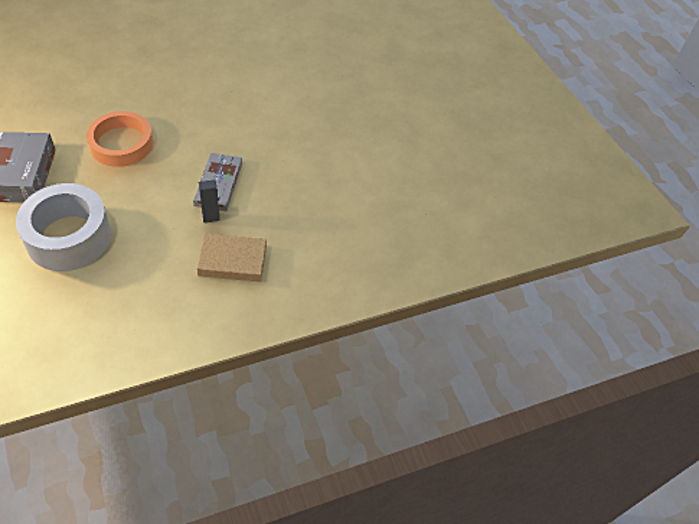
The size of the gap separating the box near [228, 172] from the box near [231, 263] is 5.5 centimeters.
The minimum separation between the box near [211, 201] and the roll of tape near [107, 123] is 14.6 centimeters.
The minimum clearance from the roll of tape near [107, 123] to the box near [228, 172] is 9.4 centimeters.
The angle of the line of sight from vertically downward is 37 degrees.
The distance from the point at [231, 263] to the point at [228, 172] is 16.8 centimeters.
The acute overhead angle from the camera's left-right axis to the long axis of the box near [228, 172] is 82 degrees.
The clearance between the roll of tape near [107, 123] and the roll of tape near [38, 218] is 8.5 centimeters.
